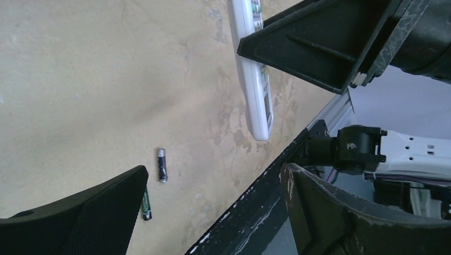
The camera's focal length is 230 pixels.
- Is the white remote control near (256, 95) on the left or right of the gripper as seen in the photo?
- right
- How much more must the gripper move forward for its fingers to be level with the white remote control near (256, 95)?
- 6.9 centimeters
